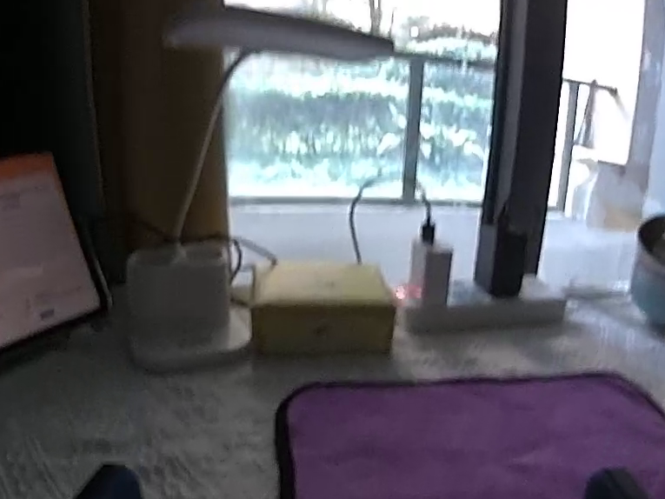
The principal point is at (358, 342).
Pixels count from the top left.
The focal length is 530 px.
Tell me the coordinates of the white desk lamp in the camera's frame of reference, where the axes are x right, y down, z forward, in cm. Answer: (-14.2, -1.2, 43.5)
